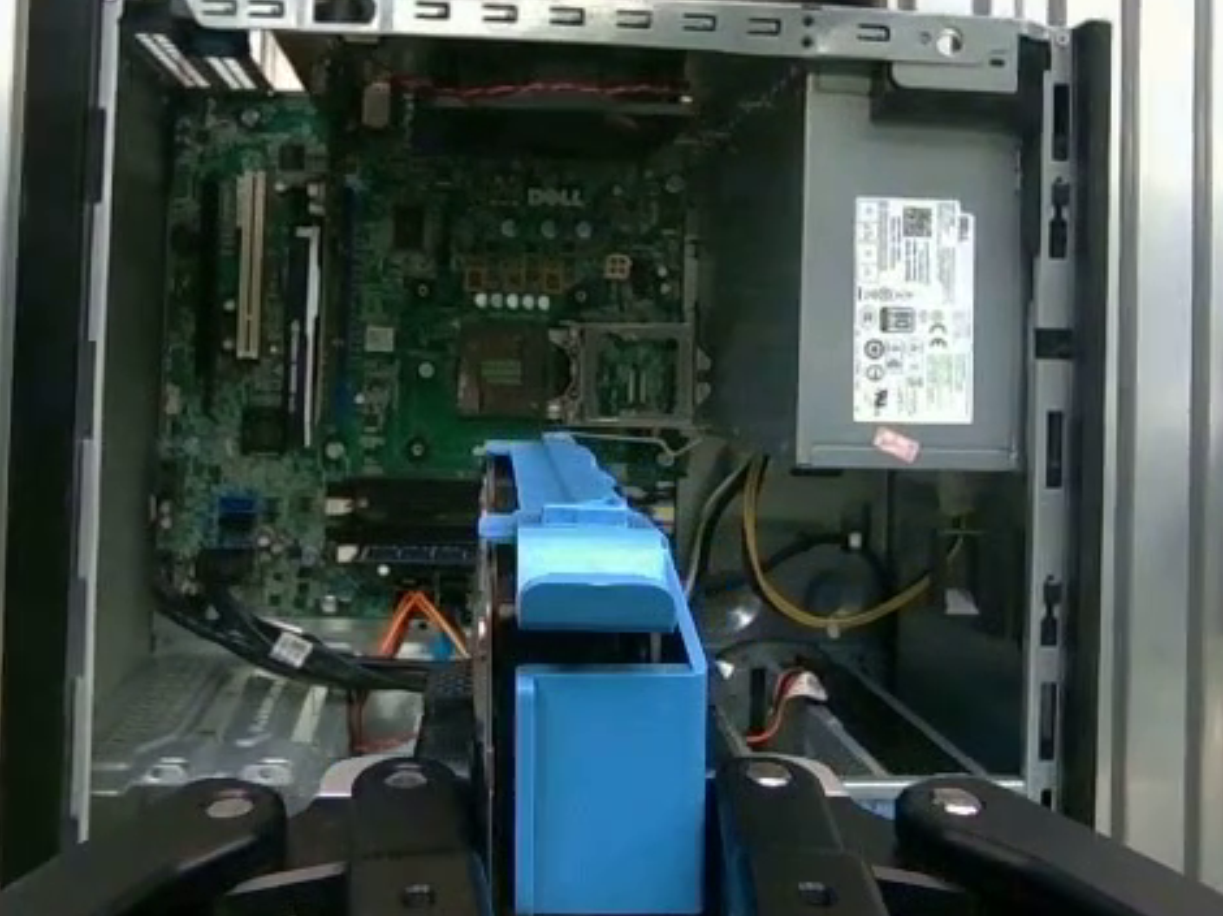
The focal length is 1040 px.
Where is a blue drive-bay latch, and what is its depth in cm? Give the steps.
Location: (607, 722)
Opposite edges: (512, 682), (707, 667)
Span in pixels = sqrt((707 - 512)**2 + (682 - 667)**2) = 196 px
True span ~ 2.2 cm
Distance from the camera = focal length * true span / span in pixels = 1040 * 2.2 / 196 = 11.7 cm
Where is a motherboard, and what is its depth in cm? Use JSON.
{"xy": [407, 287], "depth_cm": 48.8}
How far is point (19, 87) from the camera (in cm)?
50.0
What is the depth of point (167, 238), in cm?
48.1
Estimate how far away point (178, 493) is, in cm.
47.6
